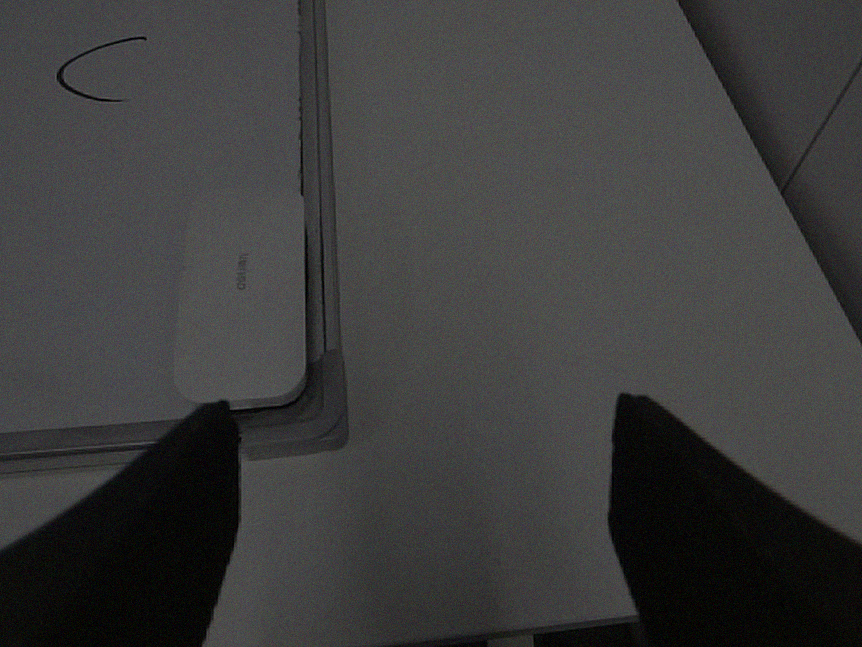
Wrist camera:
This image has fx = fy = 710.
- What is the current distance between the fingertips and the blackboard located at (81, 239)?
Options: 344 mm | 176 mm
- 344 mm
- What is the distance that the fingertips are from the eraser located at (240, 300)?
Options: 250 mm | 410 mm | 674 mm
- 250 mm
